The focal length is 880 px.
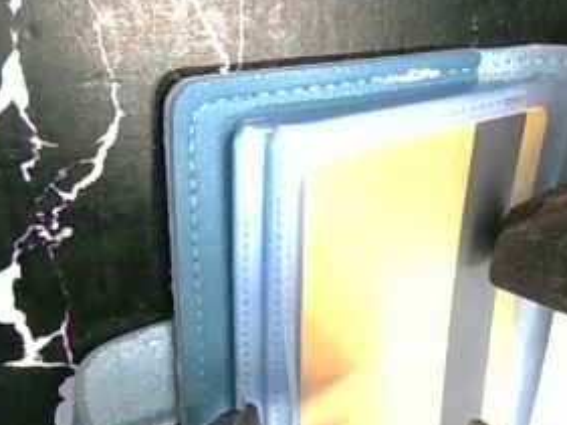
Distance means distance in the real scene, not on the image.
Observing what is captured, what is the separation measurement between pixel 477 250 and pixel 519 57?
3.7 centimetres

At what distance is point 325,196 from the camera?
147 mm

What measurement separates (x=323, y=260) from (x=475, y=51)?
46 mm

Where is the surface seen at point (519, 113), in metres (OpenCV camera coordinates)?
(0.044, -0.018, 0.161)

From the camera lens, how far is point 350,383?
16.5 centimetres

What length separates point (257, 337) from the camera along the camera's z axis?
0.497 feet

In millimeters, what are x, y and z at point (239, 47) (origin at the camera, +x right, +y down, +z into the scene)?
(-6, -24, 137)

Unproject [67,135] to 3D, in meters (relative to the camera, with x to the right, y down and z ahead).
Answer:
(-0.030, -0.010, 0.130)

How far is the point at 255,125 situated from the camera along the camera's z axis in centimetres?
13.8

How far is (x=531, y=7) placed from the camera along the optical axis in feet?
0.525

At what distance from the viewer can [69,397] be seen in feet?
0.482

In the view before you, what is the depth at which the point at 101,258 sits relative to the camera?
14.0 cm

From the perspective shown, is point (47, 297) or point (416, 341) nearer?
point (47, 297)

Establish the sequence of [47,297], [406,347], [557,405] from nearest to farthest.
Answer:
[47,297]
[406,347]
[557,405]

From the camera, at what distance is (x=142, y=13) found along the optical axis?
12.8 centimetres

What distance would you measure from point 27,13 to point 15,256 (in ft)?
0.116

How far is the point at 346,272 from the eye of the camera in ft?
0.506

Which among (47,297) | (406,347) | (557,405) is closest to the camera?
(47,297)

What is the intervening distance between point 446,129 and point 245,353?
5.3cm

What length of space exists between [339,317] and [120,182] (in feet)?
0.154

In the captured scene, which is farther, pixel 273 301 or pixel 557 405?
pixel 557 405

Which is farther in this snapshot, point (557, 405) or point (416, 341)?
point (557, 405)

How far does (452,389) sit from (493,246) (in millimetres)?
33
